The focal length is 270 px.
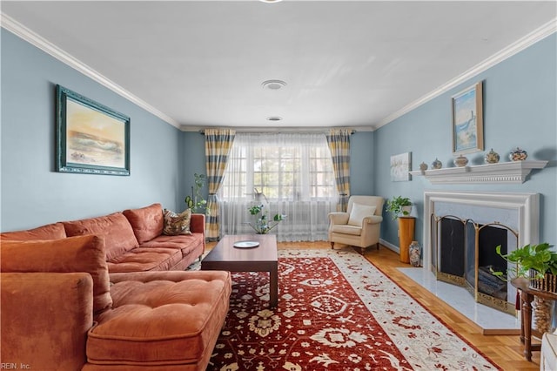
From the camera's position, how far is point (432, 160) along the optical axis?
3.81 m

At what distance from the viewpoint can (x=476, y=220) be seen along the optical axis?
2.90 meters

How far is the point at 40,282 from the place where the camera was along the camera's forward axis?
1.31 meters

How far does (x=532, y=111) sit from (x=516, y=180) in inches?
23.6

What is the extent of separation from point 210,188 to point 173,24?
12.8 ft

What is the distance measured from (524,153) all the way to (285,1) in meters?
2.28

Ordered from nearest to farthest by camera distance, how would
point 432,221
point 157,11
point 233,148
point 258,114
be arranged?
point 157,11 → point 432,221 → point 258,114 → point 233,148

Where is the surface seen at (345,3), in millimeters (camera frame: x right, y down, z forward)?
(459, -1251, 1865)

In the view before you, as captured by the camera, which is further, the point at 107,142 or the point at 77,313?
the point at 107,142

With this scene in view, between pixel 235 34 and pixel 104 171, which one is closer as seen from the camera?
pixel 235 34

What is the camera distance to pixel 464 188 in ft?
10.1

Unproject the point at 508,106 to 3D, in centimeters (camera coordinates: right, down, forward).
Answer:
(216, -74, 254)

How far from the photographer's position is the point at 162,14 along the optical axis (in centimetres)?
198

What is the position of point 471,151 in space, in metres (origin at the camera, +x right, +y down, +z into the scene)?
(2.14, -0.38, 3.01)

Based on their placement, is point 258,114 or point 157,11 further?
point 258,114

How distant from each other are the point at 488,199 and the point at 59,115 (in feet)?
13.9

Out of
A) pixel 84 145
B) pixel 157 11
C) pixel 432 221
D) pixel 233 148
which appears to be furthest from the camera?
pixel 233 148

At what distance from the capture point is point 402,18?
6.68ft

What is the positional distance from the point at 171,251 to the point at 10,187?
150 cm

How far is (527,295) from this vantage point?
76.0 inches

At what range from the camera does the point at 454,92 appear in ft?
10.8

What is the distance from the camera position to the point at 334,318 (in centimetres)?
246

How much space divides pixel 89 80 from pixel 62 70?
390mm
